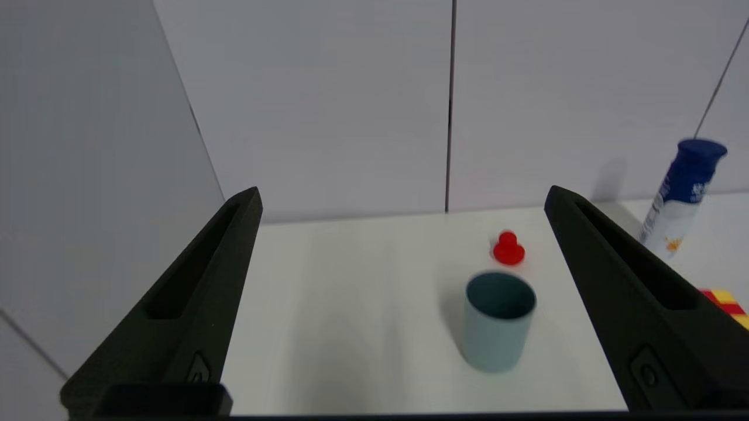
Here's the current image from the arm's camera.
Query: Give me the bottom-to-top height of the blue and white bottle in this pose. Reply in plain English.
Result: It's 6.8 inches tall.
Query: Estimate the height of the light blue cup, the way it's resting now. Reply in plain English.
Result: It's 4.1 inches tall.
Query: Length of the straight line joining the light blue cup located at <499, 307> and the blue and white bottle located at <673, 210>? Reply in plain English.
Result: Around 11.4 inches, point to point.
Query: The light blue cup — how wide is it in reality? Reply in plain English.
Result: The light blue cup: about 2.5 inches.
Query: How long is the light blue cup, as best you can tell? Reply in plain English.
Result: 4.4 inches or so.
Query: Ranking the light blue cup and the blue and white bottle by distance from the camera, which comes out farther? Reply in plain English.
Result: It would be the blue and white bottle.
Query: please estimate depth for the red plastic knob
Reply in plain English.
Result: Estimated at 21.8 inches.
